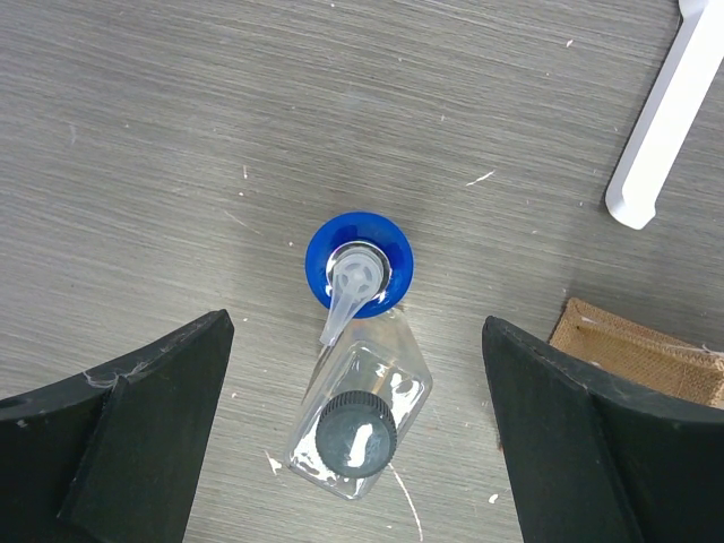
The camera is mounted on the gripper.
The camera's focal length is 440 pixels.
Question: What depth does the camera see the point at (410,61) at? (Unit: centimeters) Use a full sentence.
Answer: The point at (410,61) lies at roughly 34.2 cm from the camera.

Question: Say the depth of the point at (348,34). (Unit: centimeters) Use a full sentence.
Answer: The range from the camera to the point at (348,34) is 34.0 cm.

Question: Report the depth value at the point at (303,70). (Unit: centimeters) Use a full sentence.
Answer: The camera is separated from the point at (303,70) by 34.3 cm.

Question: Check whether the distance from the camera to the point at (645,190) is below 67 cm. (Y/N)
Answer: Y

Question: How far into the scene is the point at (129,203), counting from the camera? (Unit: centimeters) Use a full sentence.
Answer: The camera sees the point at (129,203) at a depth of 35.5 cm.

